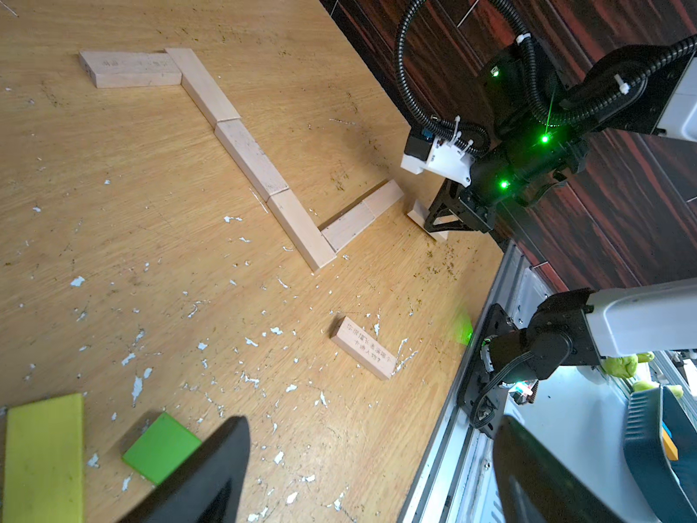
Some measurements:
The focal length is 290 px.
Q1. Relative to the gripper's current aim, how far over and up or down is the green block at x=167, y=443 (millimetres)?
A1. Left: 127 mm; down: 95 mm.

Q2. Relative to the gripper's current aim, how far over and up or down is the pale wooden block at x=115, y=69 (millimetres)?
A2. Left: 227 mm; up: 116 mm.

Q3. Relative to the gripper's current aim, how far over and up or down is the yellow block at x=42, y=467 (millimetres)?
A3. Left: 174 mm; down: 75 mm.

Q4. If the gripper moves 80 mm in the direction it points, is it still short of the green block at x=167, y=443, or not? (yes/no)
A4. No.

Q5. Robot self-check: advance 70 mm in gripper direction; still short of the yellow block at x=42, y=467? (yes/no)
A5. No.

